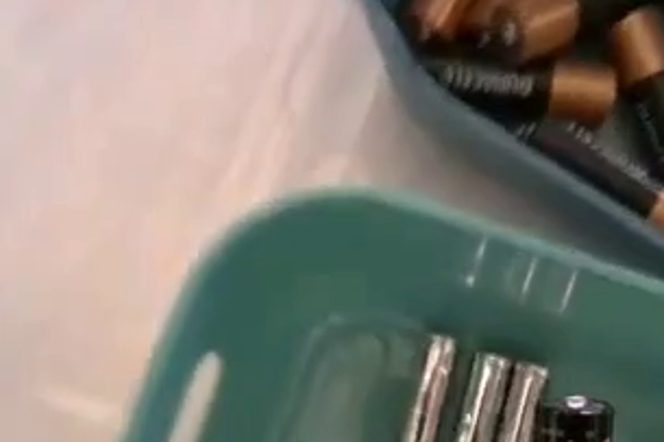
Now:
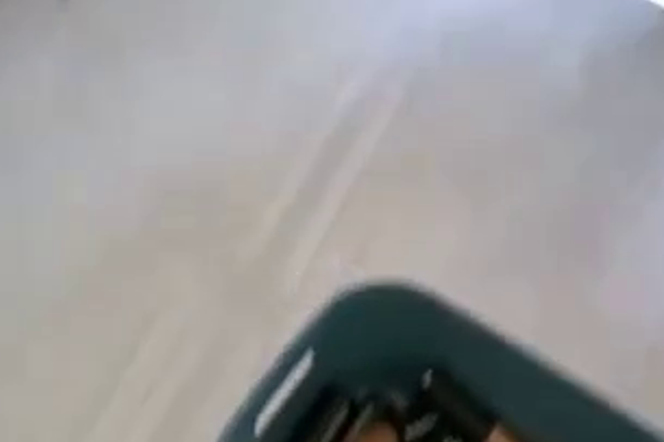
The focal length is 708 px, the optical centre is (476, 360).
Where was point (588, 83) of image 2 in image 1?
out of view
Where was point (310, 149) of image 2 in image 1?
out of view
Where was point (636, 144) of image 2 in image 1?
out of view
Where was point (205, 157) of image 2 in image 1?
out of view
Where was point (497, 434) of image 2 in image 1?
out of view
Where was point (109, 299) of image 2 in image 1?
out of view
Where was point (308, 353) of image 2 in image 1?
out of view
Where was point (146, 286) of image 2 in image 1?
out of view
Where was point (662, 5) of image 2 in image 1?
out of view
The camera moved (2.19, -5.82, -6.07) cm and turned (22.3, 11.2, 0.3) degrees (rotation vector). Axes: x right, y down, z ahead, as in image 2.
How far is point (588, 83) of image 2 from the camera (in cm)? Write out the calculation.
Same point in image 1: out of view, so can't triangulate
Depth by eye ≈ 40.6 cm
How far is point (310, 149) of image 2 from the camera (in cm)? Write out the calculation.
Same point in image 1: out of view, so can't triangulate
Depth by eye ≈ 32.8 cm
